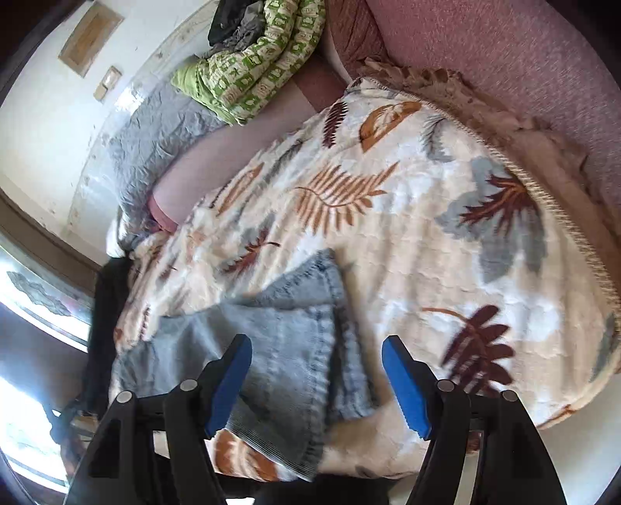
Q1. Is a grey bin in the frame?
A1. no

